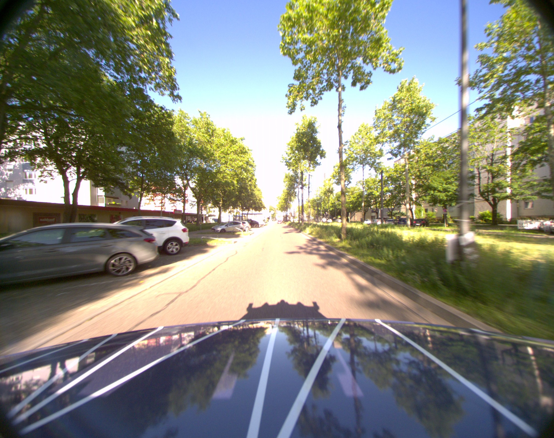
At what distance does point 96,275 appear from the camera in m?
5.02

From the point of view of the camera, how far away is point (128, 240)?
18.6ft

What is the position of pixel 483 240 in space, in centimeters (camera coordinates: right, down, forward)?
(1174, 112, 1112)

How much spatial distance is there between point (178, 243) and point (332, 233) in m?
9.97

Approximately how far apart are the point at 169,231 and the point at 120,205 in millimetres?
40038

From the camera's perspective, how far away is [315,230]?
55.2 feet

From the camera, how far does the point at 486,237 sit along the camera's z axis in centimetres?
1203

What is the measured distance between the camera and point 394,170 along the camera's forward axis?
45131 millimetres

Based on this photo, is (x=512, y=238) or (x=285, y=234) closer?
(x=512, y=238)

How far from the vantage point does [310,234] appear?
681 inches

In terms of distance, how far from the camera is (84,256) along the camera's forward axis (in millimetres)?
4862

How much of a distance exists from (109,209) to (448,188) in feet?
170

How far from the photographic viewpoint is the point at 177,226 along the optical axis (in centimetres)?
966

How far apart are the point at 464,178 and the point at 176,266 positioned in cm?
837

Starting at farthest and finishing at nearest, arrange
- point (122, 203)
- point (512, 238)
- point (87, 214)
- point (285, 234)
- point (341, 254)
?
point (122, 203) > point (87, 214) > point (285, 234) > point (512, 238) > point (341, 254)

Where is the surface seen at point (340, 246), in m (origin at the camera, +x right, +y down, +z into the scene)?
(3.10, 1.28, 9.72)

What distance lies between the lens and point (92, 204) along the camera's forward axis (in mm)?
33913

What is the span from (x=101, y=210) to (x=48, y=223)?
7.61 m

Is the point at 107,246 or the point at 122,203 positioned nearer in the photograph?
the point at 107,246

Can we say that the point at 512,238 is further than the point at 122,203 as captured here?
No

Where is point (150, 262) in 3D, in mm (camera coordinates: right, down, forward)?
(-3892, 1253, 5928)

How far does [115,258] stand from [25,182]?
48388 mm

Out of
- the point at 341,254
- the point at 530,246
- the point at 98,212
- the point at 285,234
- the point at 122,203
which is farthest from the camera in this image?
the point at 122,203
